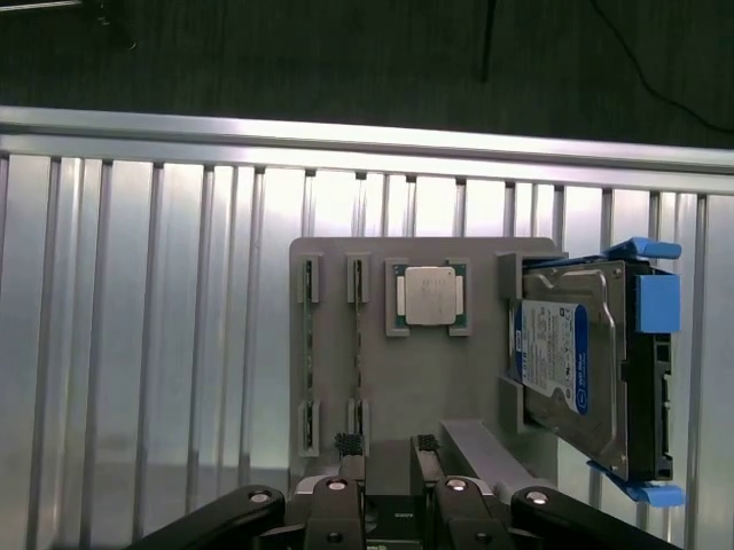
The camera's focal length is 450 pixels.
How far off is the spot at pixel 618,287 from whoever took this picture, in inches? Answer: Around 8.2 in
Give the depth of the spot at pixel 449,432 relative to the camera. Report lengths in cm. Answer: Around 32.5 cm
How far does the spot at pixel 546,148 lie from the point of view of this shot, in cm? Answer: Around 36.2 cm
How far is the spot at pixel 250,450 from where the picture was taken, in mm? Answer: Around 349 mm
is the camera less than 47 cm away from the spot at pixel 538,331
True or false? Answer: True
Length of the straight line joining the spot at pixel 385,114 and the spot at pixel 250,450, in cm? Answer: Around 104.5 cm
